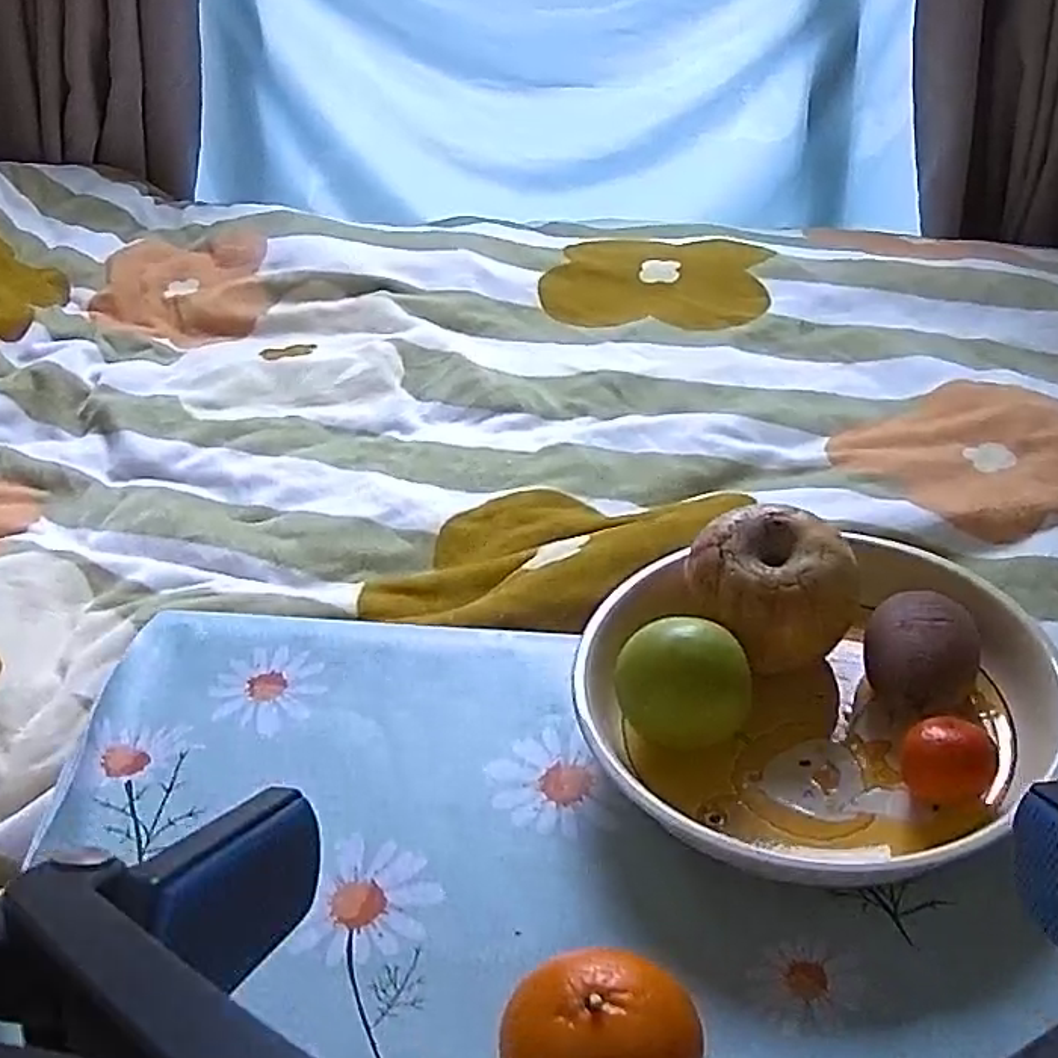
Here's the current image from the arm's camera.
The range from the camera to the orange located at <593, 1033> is 12 inches.
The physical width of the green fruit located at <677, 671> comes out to 2 inches.
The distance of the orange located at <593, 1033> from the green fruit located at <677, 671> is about 6 inches.
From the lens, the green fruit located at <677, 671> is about 17 inches away.
